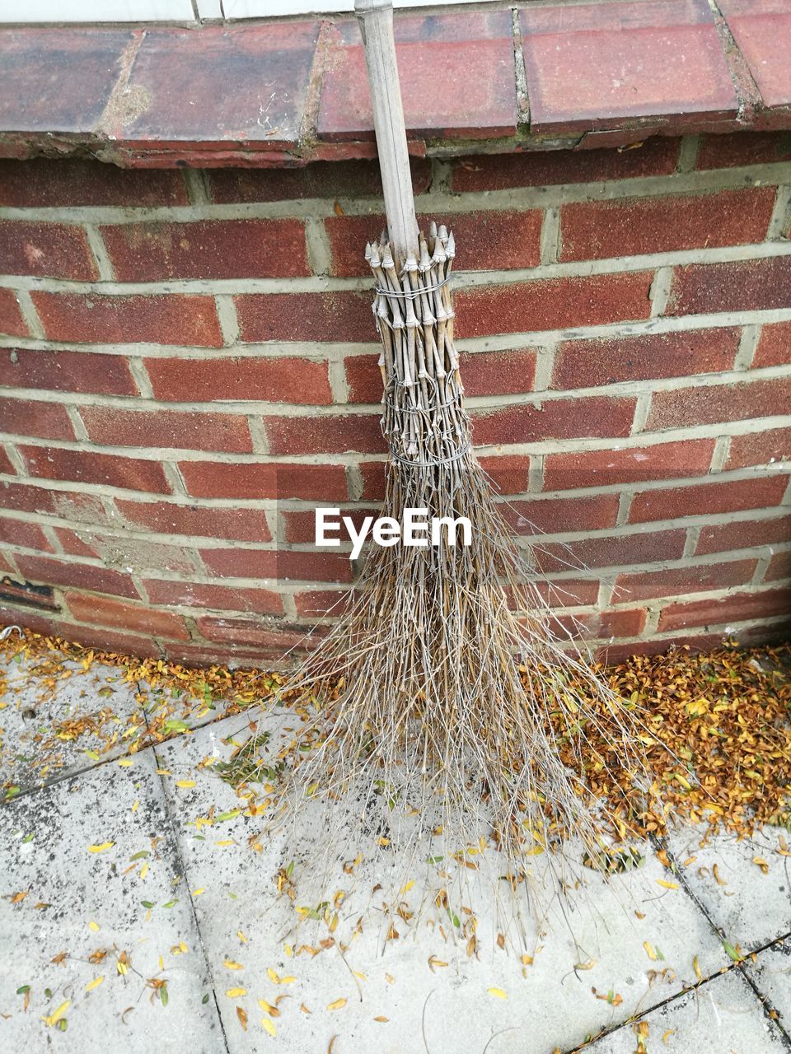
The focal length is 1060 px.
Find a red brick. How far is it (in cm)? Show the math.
Position in the image: (563, 165)
Endpoints: (451, 178), (677, 157)
Size in pixels = sqrt((677 - 451)^2 + (178 - 157)^2) = 227 px
Physical size: about 21.5 cm
Depth = focal length * physical size / size in pixels = 1060 * 21.5 / 227 = 100.4 cm
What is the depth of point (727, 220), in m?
1.047
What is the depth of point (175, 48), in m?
1.006
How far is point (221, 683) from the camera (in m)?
1.446
